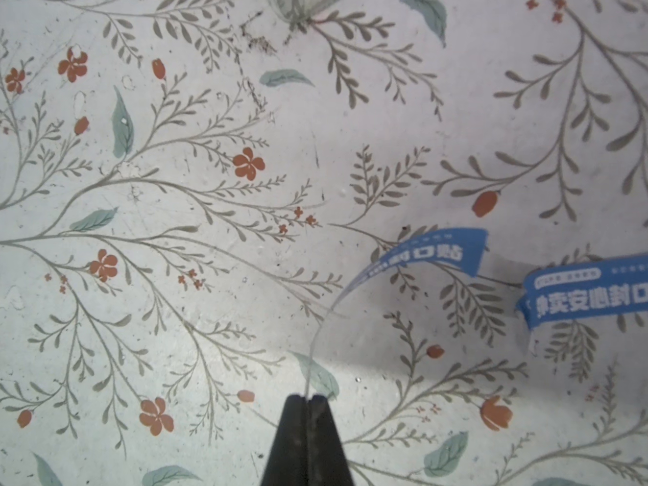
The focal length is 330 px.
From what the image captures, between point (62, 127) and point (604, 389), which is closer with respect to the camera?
point (604, 389)

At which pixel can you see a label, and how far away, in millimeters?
(426, 253), 142 millimeters

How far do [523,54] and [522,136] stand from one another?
3.0 cm

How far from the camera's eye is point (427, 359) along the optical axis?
144 millimetres

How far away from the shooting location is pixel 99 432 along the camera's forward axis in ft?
0.545

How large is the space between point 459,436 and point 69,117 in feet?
0.760

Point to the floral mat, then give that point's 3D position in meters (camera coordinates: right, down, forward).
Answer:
[145,196], at (-0.088, -0.021, 0.156)

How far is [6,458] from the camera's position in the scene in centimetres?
17.4

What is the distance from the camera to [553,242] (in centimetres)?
13.6

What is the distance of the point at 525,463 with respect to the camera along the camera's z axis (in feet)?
0.467

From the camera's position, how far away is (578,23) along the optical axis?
13.0 cm

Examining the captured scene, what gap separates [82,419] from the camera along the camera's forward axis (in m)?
0.167

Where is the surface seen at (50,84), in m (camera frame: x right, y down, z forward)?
(-0.142, -0.077, 0.159)

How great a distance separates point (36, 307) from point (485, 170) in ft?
0.749

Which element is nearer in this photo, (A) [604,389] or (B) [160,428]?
(A) [604,389]

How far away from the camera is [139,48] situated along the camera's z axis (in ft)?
0.500

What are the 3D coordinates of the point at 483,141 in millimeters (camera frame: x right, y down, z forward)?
(64, -39, 137)

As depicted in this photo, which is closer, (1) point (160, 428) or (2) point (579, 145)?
(2) point (579, 145)

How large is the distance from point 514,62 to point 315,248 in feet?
0.351
